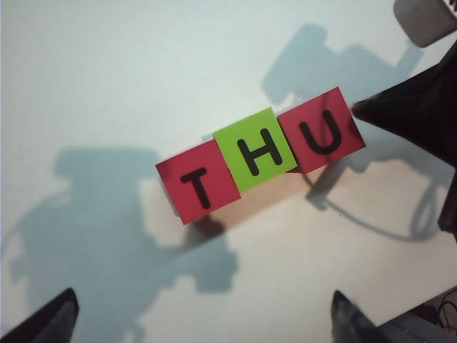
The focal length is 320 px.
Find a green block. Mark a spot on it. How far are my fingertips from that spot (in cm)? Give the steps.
Where the fingertips would meet: at (202, 302), depth: about 9.5 cm
Green block: at (255, 136), depth: about 25.2 cm
Ahead = object depth - fingertip depth = 25.2 - 9.5 = 15.7 cm
Right of the fingertips: about 2.6 cm
Down from the fingertips: about -6.6 cm
Straight-line distance = sqrt(ahead^2 + right^2 + down^2) = sqrt(15.7^2 + 2.6^2 + (-6.6)^2) = 17.2 cm
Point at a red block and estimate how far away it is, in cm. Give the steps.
Location: (201, 186)
Opposite edges: (184, 151), (212, 211)
Span in pixels = sqrt((212 - 184)^2 + (211 - 151)^2) = 66 px
Real span: about 5.0 cm
Depth = focal length * real span / span in pixels = 320 * 5.0 / 66 = 24.2 cm
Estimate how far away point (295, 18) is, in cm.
30.7
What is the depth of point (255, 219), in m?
0.297
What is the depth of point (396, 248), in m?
0.300
